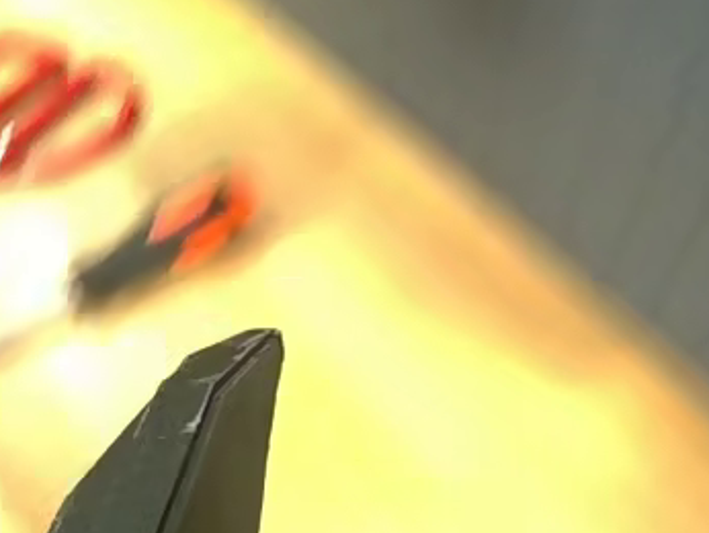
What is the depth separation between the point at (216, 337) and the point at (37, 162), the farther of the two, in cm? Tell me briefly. Estimated 6.2 cm.
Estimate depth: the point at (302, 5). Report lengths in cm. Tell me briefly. Estimated at 41.8 cm.
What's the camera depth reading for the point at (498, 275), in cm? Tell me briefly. Approximately 36.2 cm.
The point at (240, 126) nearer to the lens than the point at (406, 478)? no
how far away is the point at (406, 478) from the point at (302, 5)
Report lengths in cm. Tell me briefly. approx 24.4 cm
